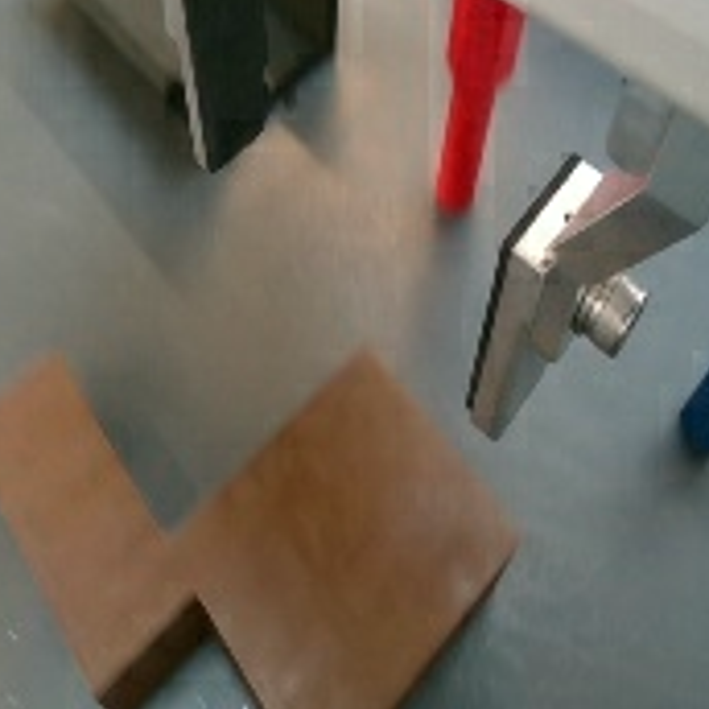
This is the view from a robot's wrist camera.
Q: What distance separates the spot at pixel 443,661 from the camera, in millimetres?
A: It's about 184 mm away.
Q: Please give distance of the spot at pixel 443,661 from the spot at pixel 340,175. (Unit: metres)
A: Estimated: 0.145 m.
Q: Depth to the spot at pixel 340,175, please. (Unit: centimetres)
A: The depth is 25.9 cm.
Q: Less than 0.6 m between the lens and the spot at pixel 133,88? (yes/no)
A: Yes
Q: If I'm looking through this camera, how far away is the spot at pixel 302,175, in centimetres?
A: The camera is 25.8 cm from the spot at pixel 302,175.
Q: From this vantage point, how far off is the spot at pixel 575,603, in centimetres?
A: Somewhere near 19.3 cm.
